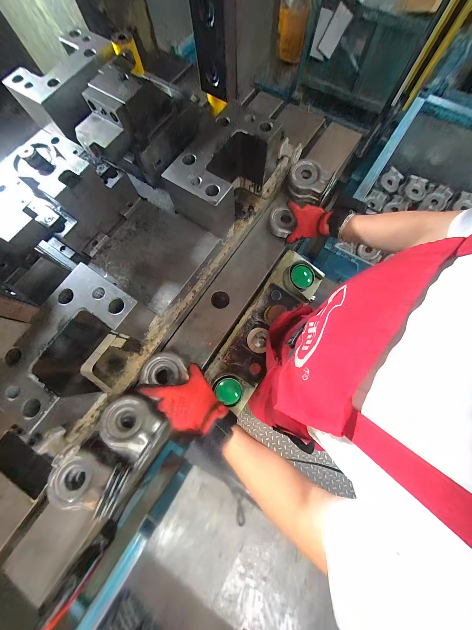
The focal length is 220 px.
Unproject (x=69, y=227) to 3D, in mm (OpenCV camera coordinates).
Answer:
(-333, -174, 436)

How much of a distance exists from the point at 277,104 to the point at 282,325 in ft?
2.602

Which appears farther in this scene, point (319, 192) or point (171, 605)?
point (171, 605)

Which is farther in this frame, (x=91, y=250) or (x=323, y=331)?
(x=91, y=250)

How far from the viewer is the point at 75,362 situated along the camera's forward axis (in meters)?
0.427

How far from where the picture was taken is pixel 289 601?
72.8cm

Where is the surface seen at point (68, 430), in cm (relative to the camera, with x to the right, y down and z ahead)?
(-31.0, 21.4, 40.5)

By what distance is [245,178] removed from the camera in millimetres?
542

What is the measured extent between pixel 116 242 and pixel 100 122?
0.229 meters

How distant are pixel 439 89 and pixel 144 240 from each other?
57.25 inches

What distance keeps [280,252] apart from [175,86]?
0.445 metres

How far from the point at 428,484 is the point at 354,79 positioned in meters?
1.664

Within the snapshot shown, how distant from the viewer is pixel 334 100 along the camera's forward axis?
117.1cm

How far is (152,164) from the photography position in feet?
1.614

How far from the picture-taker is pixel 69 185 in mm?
390

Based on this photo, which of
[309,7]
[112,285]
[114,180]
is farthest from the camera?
[309,7]

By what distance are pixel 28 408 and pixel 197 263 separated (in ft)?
1.208

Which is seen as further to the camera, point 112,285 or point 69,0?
point 69,0

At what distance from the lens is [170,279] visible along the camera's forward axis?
478 millimetres

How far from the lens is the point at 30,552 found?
0.464 metres

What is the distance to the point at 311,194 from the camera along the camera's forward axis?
628 millimetres

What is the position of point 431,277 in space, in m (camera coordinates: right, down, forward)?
(0.182, -0.034, 0.203)

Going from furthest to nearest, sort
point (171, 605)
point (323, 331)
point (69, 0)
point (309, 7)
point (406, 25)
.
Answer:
point (309, 7), point (406, 25), point (171, 605), point (69, 0), point (323, 331)
